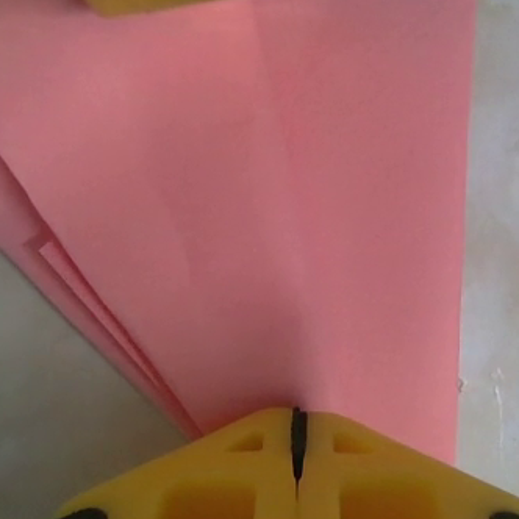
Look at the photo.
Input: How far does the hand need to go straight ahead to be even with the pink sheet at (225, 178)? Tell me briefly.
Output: Estimated 1.6 centimeters.
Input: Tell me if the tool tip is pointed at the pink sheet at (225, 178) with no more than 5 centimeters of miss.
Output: yes
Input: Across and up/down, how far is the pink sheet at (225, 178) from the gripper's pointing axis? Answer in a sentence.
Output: It's 1.1 centimeters left and 3.7 centimeters up in the gripper's frame.
